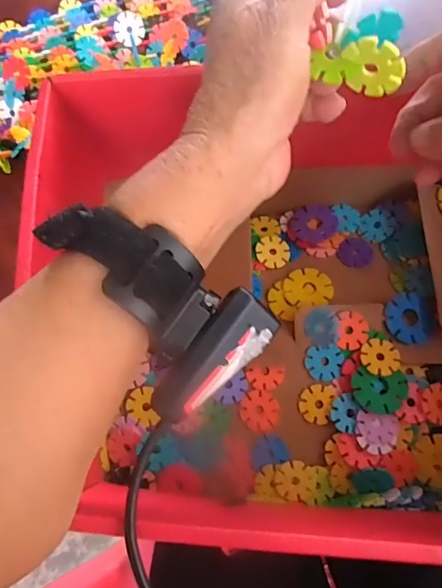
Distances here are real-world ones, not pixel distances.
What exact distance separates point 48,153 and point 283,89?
0.168 meters

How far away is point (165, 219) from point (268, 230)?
26.7 cm

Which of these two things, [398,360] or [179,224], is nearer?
[179,224]

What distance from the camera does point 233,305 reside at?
216 millimetres

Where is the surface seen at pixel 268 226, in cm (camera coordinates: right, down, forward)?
(4.6, -6.5, 44.7)

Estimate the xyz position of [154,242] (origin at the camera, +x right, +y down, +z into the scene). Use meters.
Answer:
(-0.026, -0.020, 0.185)

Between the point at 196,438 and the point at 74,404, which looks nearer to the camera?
the point at 74,404

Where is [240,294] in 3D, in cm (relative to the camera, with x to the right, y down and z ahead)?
(0.9, 0.0, 21.7)

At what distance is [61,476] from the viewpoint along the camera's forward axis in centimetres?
17.2

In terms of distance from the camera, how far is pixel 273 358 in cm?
38.3

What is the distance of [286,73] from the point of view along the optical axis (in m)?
0.193

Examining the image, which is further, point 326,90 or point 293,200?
point 293,200

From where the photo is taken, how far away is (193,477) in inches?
14.05

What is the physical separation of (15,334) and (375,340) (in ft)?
0.951

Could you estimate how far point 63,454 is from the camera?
17.0cm

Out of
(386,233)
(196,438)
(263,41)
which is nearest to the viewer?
(263,41)

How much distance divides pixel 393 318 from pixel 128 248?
275 mm

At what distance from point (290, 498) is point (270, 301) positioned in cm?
16.3

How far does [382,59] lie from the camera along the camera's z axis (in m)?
0.220

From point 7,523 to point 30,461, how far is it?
0.072 feet

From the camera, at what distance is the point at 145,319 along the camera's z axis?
7.21 inches

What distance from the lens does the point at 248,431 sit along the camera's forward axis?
0.369 meters

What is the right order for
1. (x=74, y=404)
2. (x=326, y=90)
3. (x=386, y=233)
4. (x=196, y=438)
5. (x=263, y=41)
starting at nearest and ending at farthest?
(x=74, y=404) → (x=263, y=41) → (x=326, y=90) → (x=196, y=438) → (x=386, y=233)
